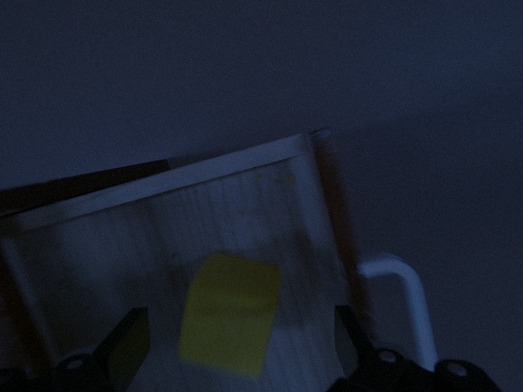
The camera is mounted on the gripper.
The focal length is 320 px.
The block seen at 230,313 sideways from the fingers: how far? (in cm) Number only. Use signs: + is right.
-0.5
